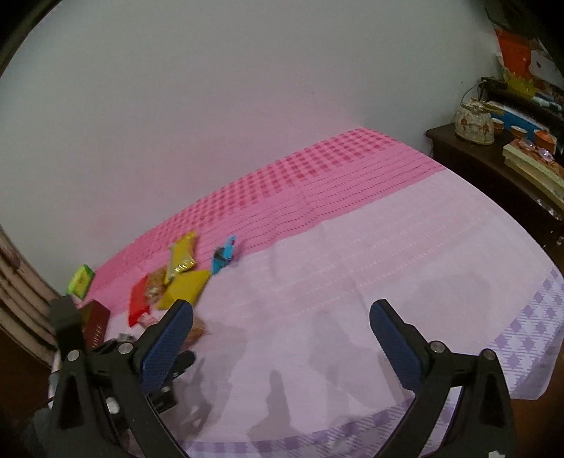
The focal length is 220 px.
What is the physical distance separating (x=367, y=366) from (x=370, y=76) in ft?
1.996

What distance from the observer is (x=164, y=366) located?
70 millimetres

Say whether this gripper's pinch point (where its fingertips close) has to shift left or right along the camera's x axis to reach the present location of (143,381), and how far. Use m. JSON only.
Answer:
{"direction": "left", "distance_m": 0.050}

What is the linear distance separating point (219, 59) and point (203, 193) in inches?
13.79

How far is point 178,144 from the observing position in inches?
17.78

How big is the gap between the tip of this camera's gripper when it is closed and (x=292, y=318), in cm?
9.9

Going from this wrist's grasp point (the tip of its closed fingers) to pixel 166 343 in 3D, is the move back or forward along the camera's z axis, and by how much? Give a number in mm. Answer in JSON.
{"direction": "back", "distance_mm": 55}

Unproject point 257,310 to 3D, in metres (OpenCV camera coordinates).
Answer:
(-0.027, 0.082, 0.240)

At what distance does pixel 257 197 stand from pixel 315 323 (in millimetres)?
288

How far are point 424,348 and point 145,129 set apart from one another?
60.1 cm

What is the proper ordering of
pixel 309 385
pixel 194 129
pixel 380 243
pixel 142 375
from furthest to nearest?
pixel 194 129
pixel 380 243
pixel 309 385
pixel 142 375

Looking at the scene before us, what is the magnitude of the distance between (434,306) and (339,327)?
9.5 centimetres

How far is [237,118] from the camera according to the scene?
1.461 feet

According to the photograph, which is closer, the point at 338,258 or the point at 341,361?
the point at 341,361

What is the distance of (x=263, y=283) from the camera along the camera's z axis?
26.5cm

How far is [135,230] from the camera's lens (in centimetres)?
56.5

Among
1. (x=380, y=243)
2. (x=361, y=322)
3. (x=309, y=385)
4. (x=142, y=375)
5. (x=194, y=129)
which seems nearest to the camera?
(x=142, y=375)

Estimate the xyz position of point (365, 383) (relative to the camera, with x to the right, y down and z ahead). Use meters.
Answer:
(0.070, 0.120, 0.142)

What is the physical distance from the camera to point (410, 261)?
20.2 centimetres

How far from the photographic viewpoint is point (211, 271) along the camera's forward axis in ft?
1.053

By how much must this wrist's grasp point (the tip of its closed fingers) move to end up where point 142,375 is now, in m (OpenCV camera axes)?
(-0.050, 0.012, -0.075)

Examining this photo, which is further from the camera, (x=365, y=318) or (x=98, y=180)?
(x=98, y=180)

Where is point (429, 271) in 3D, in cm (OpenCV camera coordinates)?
(15.2, 3.3, 18.4)

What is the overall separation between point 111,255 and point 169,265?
466 millimetres

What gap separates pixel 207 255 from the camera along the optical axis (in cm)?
35.4

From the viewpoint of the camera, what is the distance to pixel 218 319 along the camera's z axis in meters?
0.251

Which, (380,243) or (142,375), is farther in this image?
(380,243)
